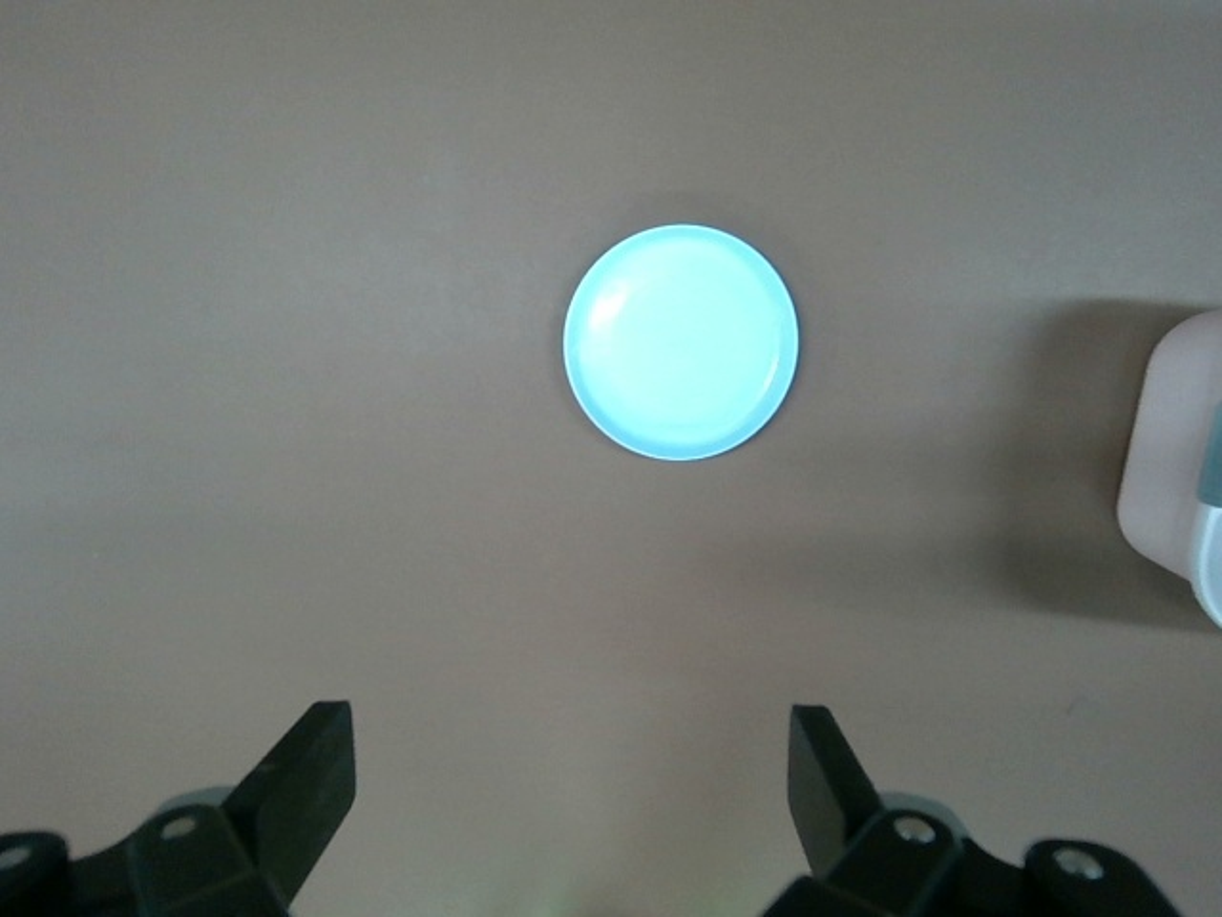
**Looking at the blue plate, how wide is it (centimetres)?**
The breadth of the blue plate is about 18.7 cm.

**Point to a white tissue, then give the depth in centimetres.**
I can't spot any white tissue.

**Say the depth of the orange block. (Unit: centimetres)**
This image doesn't seem to have an orange block in it.

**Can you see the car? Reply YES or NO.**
NO.

